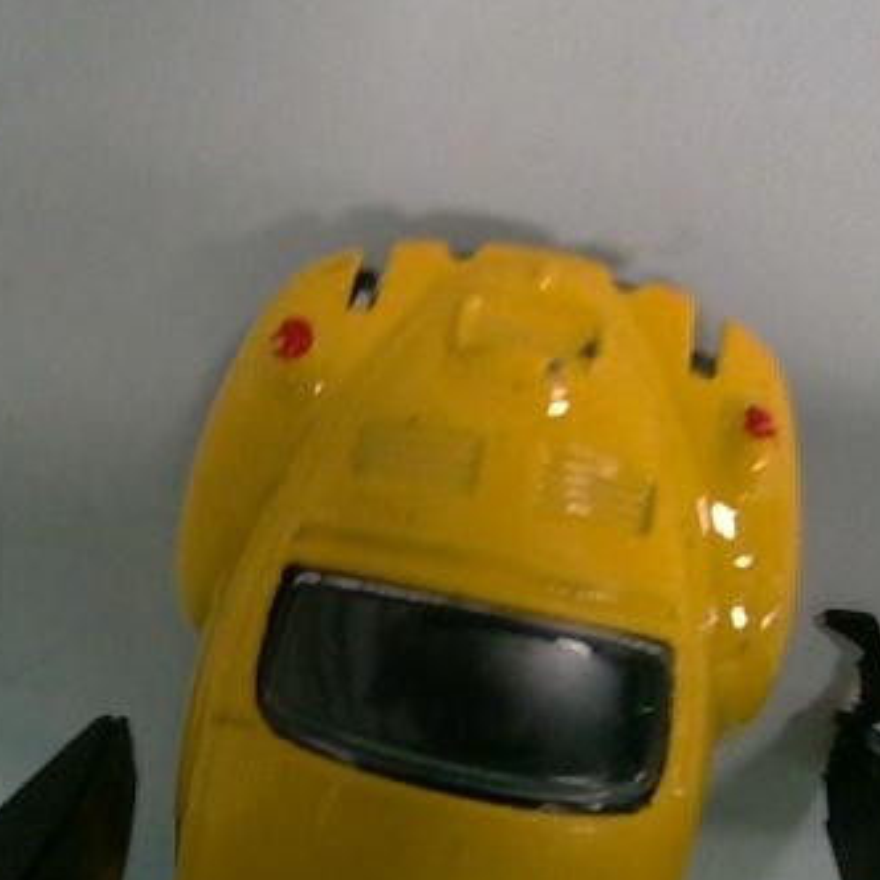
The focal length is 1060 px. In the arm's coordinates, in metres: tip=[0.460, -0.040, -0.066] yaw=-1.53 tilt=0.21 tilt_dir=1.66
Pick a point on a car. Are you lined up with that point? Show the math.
Car: at (481, 462)
Where the gripper would land: (454, 723)
Error right in the image ≈ 0.001 m
Error up in the image ≈ 0.036 m
Image right, in the arm's axes = (cos(yaw), sin(yaw)) = (cos(-1.53), sin(-1.53)) = (0.041, -0.999)
Image up, in the arm's axes = (-sin(yaw), cos(yaw)) = (0.999, 0.041)
Move = error right * image right + error up * image up = 0.001 * (0.041, -0.999) + 0.036 * (0.999, 0.041) = (0.036, 0.000) m
Goal = tip + move = (0.460, -0.040) + (0.036, 0.000) = (0.496, -0.040) m
Length of the move = sqrt(0.036^2 + 0.000^2) = 0.036 m
Lined up (within 0.02 m)? 0.036 >= 0.02, so no
